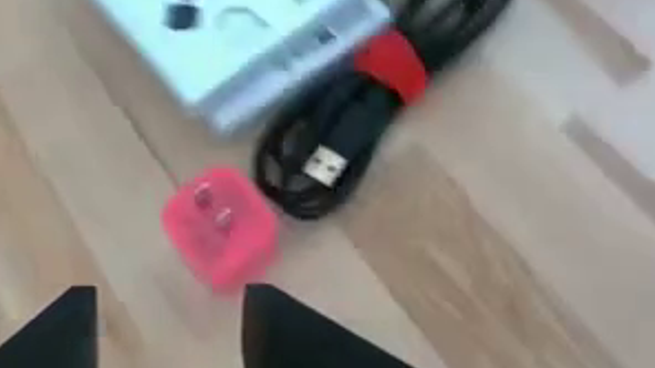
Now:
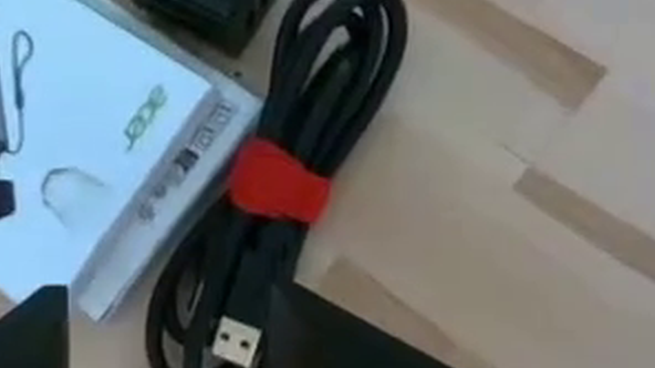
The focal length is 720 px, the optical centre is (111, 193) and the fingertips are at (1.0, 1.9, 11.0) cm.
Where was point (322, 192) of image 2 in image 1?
[421, 82]
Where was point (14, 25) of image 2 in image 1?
out of view
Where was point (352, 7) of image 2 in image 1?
out of view
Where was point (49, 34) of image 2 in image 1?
out of view
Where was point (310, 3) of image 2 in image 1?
out of view
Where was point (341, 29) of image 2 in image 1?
out of view
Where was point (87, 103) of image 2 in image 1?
out of view
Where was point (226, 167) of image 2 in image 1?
[353, 47]
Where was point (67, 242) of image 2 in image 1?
[227, 56]
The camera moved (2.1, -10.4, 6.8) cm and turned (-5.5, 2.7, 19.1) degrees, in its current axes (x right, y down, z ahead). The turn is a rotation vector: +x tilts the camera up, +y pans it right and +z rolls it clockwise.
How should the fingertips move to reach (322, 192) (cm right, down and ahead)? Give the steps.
Same point in image 1: (421, 82)
Lens distortion: small
Corrected for the turn = (421, 82) rotated by (5.5, -2.7, -19.1) degrees = (325, -78)
Parallax in y = -78 - 192 = -270 px
Pixels from centre = -78 - 193 = -271 px
Depth = (focal length × move down - pixels from centre × move ahead) / parallax = (720 × (-10.4) - (-271) × 6.8) / (-270) = (-7488 - (-1842.8)) / (-270) = -5645.2 / (-270) = 20.9 cm
Right of the camera = (x - centre x) × depth / focal length = (322 - 111) × 20.9 / 720 = 6.1 cm
Down from the camera = (y - centre y) × depth / focal length = (192 - 193) × 20.9 / 720 = 0.0 cm
Offset = (right, down, depth) - fingertips = (6.1, 0.0, 20.9) - (1.0, 1.9, 11.0) = (5.1, -1.9, 9.9) cm
Is that point where the fingertips would close? no
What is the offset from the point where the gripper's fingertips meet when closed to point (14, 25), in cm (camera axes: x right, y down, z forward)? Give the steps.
Same point in image 1: out of view, so can't triangulate
Depth by eye ≈ 22.5 cm
Right of the camera = (x - centre x) × depth / focal length = (14 - 111) × 22.5 / 720 = -3.0 cm
Down from the camera = (y - centre y) × depth / focal length = (25 - 193) × 22.5 / 720 = -5.2 cm
Offset = (right, down, depth) - fingertips = (-3.0, -5.2, 22.5) - (1.0, 1.9, 11.0) = (-4.0, -7.1, 11.5) cm
Is that point where the fingertips would close? no
